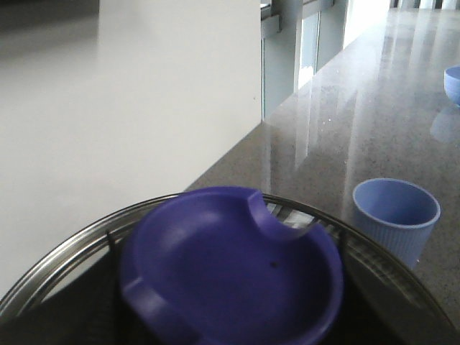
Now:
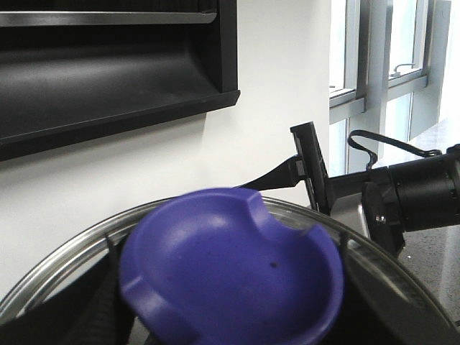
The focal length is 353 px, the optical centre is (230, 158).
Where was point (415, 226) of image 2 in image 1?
moved
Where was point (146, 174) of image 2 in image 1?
[5, 107]
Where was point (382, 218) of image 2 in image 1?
out of view
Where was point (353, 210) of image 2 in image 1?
out of view
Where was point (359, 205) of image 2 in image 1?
out of view
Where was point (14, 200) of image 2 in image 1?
out of view
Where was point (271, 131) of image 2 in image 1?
[195, 41]
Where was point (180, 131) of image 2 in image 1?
[56, 34]
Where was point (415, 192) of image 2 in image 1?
out of view
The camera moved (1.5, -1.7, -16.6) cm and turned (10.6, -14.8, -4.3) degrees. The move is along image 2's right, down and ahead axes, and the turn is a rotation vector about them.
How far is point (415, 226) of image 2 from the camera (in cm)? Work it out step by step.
Same point in image 1: it moved, so can't triangulate
Depth by eye ≈ 28.0 cm
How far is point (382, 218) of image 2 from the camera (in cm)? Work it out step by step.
Same point in image 1: out of view, so can't triangulate
Depth by eye ≈ 23.4 cm
